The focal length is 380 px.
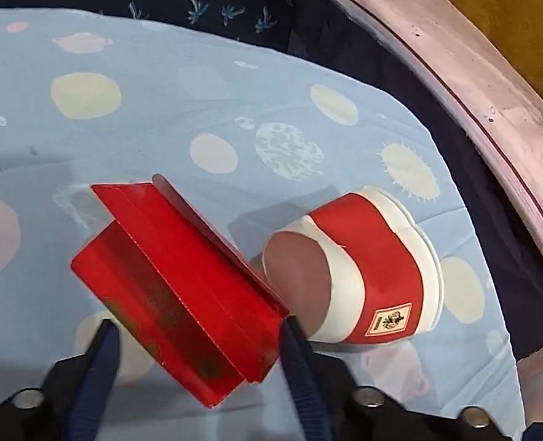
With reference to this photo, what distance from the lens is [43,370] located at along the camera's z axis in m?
0.120

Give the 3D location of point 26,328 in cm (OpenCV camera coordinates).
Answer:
(-9.8, 4.5, 12.6)

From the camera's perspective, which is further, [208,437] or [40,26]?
[40,26]

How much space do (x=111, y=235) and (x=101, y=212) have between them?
0.82 inches

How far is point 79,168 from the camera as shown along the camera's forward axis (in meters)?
0.176

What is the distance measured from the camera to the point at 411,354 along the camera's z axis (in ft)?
0.661

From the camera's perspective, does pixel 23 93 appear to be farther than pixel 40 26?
No

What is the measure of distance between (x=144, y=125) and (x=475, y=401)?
27.5 cm

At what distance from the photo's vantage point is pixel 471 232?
0.302 metres

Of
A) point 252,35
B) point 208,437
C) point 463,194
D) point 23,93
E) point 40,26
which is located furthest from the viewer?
point 252,35

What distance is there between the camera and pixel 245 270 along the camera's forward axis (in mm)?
148

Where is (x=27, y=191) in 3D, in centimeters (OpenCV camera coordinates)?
(-11.8, -1.5, 15.6)

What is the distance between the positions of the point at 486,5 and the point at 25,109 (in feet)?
3.912

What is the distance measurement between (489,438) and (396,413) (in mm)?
24

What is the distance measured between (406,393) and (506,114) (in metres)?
0.467

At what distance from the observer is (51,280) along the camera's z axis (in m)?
0.141

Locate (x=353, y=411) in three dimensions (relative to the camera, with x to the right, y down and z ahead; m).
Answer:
(0.020, 0.042, 0.076)

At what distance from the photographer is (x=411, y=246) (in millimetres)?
185

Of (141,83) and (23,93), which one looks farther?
(141,83)

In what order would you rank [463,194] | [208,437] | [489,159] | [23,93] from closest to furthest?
[208,437] < [23,93] < [489,159] < [463,194]

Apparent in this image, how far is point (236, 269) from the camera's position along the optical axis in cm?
14.8

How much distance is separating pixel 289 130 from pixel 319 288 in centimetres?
14.6

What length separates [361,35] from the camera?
0.602m
